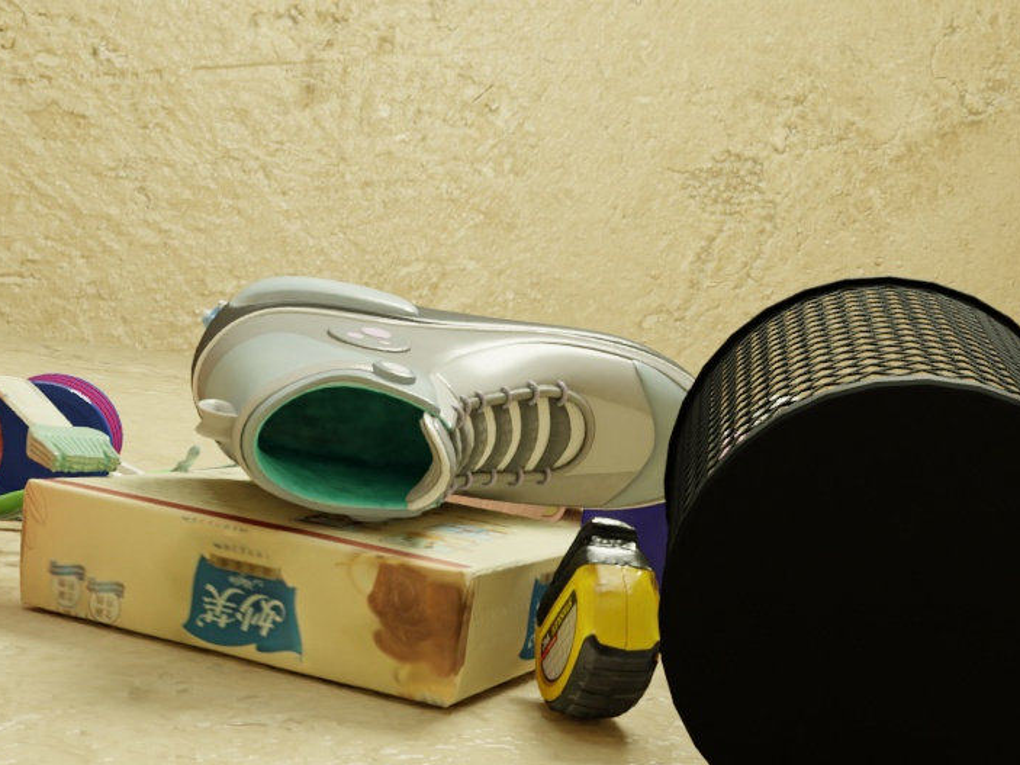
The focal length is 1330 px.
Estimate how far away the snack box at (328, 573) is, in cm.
57.9
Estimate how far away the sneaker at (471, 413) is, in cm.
58.2
